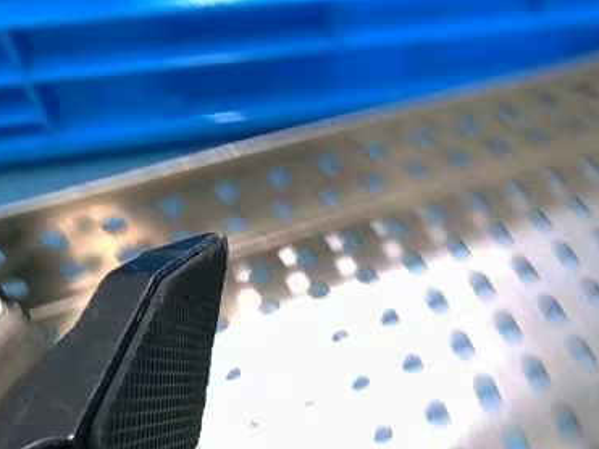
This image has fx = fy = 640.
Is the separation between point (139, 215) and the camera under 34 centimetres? Yes.
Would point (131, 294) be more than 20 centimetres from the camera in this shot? No.
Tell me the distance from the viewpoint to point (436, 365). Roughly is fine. 16 centimetres.
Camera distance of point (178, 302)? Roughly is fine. 8 centimetres.
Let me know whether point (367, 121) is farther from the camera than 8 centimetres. Yes.
